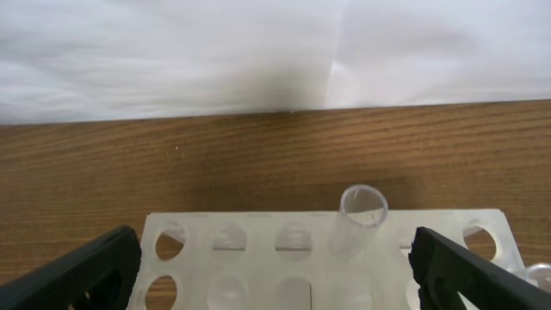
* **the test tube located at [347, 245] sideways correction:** Right by 0.03 m
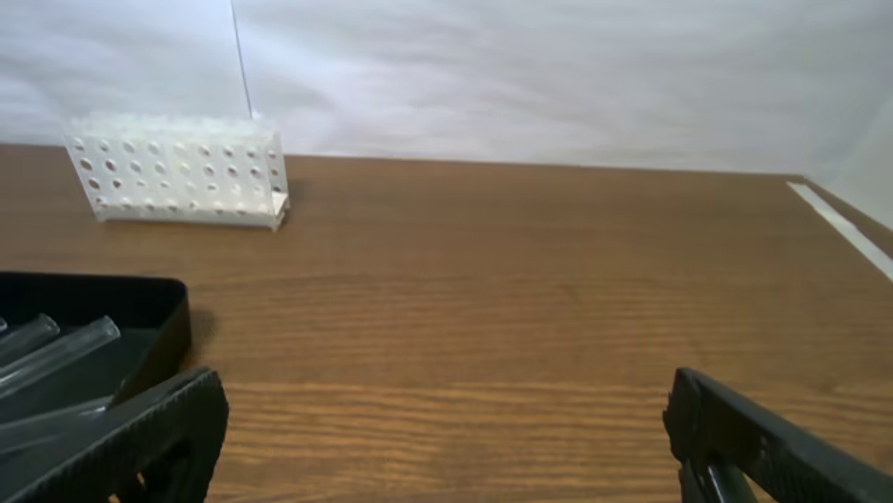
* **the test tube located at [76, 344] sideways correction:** Left by 0.26 m
